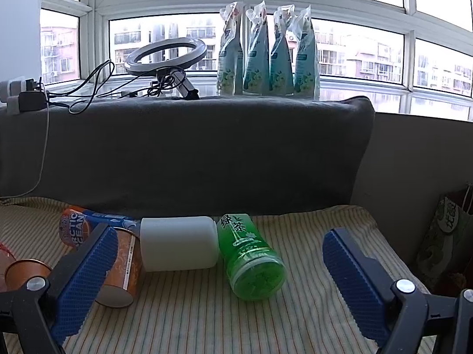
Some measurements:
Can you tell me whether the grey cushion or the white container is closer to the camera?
the white container
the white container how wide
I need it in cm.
9.5 cm
